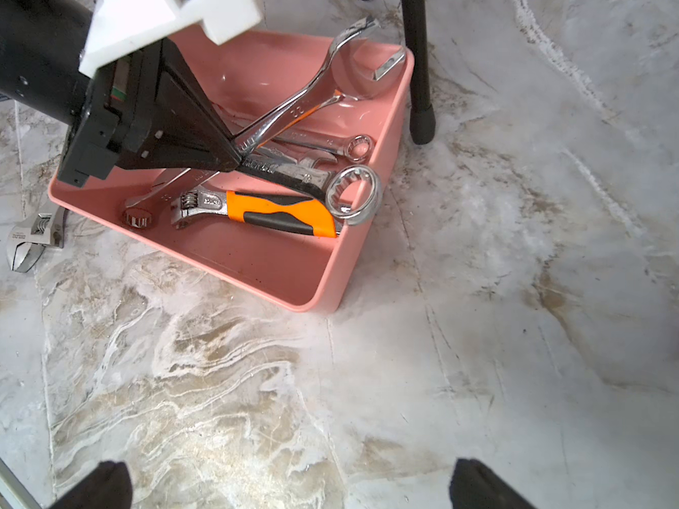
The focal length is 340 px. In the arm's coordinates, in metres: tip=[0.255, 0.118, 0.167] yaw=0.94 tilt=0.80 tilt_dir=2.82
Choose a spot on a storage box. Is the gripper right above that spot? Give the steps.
Storage box: at (271, 264)
Spot straight below the gripper: (363, 427)
Offset right in the image ≈ -0.067 m
Offset up in the image ≈ 0.114 m
Image right, in the arm's axes = (cos(yaw), sin(yaw)) = (cos(0.94), sin(0.94)) = (0.590, 0.808)
Image up, in the arm's axes = (-sin(yaw), cos(yaw)) = (-0.808, 0.590)
Move = offset right × image right + offset up × image up = -0.067 × (0.590, 0.808) + 0.114 × (-0.808, 0.590) = (-0.132, 0.013) m
Target = tip + move = (0.255, 0.118) + (-0.132, 0.013) = (0.123, 0.131) m
Distance to move = √((-0.132)² + 0.013²) = 0.133 m
Lined up (within 0.02 m)? 0.133 ≥ 0.02, so no
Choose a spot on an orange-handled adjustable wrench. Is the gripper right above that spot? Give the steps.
Orange-handled adjustable wrench: at (276, 215)
Spot straight below the gripper: (363, 427)
Offset right in the image ≈ -0.058 m
Offset up in the image ≈ 0.147 m
Image right, in the arm's axes = (cos(yaw), sin(yaw)) = (cos(0.94), sin(0.94)) = (0.590, 0.808)
Image up, in the arm's axes = (-sin(yaw), cos(yaw)) = (-0.808, 0.590)
Move = offset right × image right + offset up × image up = -0.058 × (0.590, 0.808) + 0.147 × (-0.808, 0.590) = (-0.153, 0.040) m
Target = tip + move = (0.255, 0.118) + (-0.153, 0.040) = (0.102, 0.158) m
Distance to move = √((-0.153)² + 0.040²) = 0.158 m
Lined up (within 0.02 m)? 0.158 ≥ 0.02, so no
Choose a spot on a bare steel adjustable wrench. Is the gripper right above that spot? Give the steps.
Bare steel adjustable wrench: at (33, 237)
Spot straight below the gripper: (363, 427)
Offset right in the image ≈ -0.332 m
Offset up in the image ≈ 0.165 m
Image right, in the arm's axes = (cos(yaw), sin(yaw)) = (cos(0.94), sin(0.94)) = (0.590, 0.808)
Image up, in the arm's axes = (-sin(yaw), cos(yaw)) = (-0.808, 0.590)
Move = offset right × image right + offset up × image up = -0.332 × (0.590, 0.808) + 0.165 × (-0.808, 0.590) = (-0.329, -0.171) m
Target = tip + move = (0.255, 0.118) + (-0.329, -0.171) = (-0.074, -0.053) m
Distance to move = √((-0.329)² + (-0.171)²) = 0.371 m
Lined up (within 0.02 m)? 0.371 ≥ 0.02, so no
